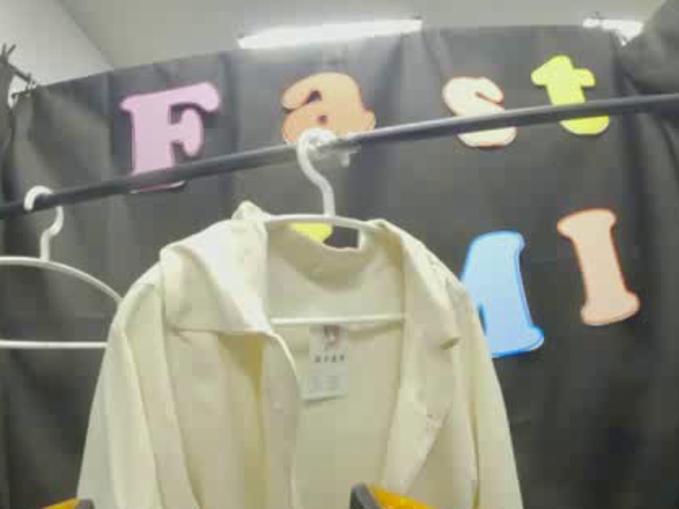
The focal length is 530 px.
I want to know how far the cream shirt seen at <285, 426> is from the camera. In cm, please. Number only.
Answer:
34.2
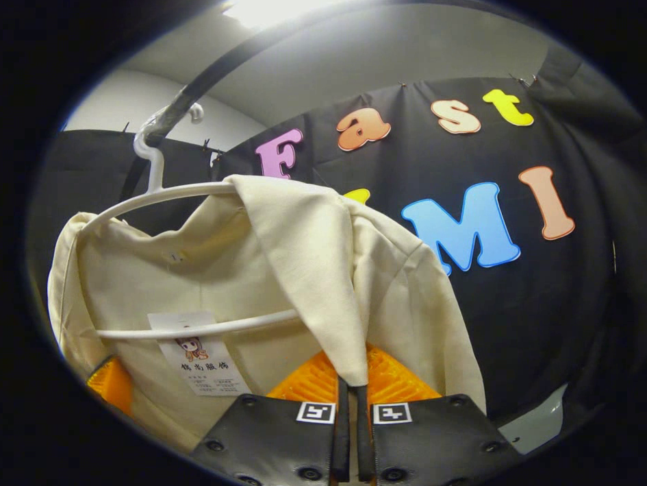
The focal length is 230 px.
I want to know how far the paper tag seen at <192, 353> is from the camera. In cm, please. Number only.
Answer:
11.7
